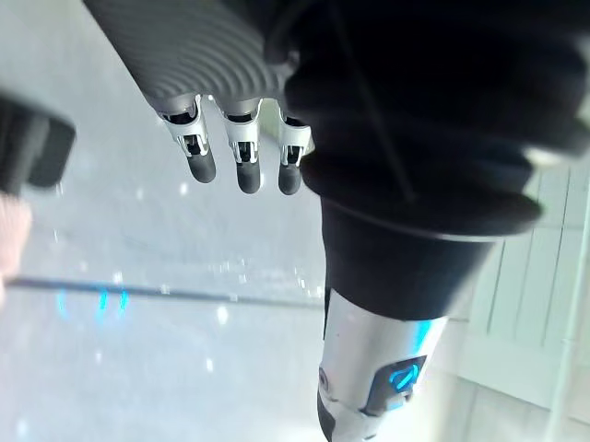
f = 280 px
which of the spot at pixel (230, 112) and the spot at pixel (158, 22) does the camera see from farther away the spot at pixel (230, 112)
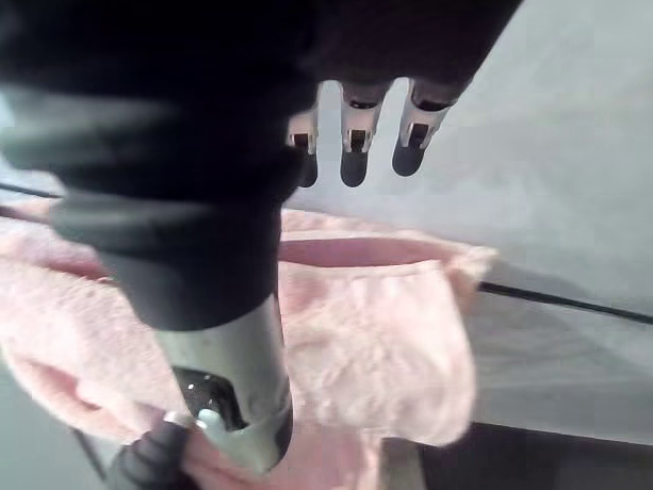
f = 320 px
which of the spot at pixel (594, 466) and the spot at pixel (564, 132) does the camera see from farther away the spot at pixel (594, 466)
